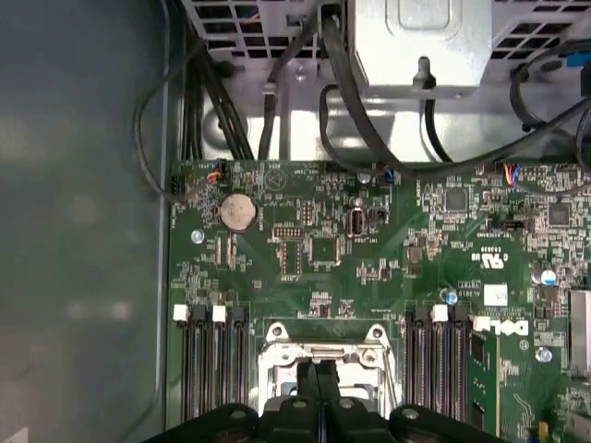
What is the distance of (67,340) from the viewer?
0.405 feet

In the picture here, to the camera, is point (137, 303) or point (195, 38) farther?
point (195, 38)

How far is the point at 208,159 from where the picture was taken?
0.23m

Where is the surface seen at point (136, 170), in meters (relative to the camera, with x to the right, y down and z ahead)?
(-0.075, -0.026, 0.173)

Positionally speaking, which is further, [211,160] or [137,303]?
[211,160]

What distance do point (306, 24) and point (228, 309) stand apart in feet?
0.51

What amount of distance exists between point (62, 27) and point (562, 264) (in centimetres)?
25.8

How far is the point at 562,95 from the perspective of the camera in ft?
0.73

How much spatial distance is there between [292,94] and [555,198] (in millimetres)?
164

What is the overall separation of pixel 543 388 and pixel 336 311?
0.12 meters

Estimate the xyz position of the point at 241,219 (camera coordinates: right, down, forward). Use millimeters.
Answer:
(-29, -3, 203)

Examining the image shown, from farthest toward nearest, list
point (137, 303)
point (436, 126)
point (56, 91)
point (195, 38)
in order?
point (436, 126) → point (195, 38) → point (137, 303) → point (56, 91)

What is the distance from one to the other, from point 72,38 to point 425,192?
178 mm

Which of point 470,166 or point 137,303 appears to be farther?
point 470,166

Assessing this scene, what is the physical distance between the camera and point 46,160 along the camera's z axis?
4.44 inches

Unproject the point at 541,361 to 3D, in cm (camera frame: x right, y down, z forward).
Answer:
(13.8, 7.6, 20.2)

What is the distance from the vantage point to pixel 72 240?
0.413 feet

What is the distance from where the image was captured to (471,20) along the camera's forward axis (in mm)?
127

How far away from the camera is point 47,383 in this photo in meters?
0.11

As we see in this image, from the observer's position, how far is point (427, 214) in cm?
20.7

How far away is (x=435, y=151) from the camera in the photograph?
0.22 m

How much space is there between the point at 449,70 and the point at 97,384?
0.18 metres

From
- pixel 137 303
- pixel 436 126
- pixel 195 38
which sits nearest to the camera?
pixel 137 303
